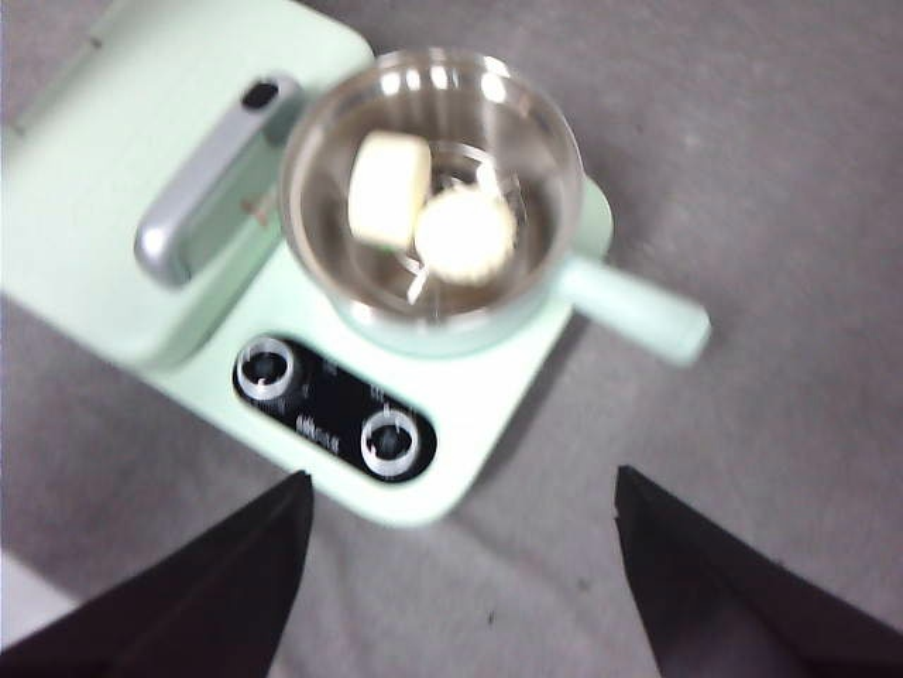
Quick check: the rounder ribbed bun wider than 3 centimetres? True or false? True.
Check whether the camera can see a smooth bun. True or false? True.
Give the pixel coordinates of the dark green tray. I don't see the dark green tray anywhere in the frame.
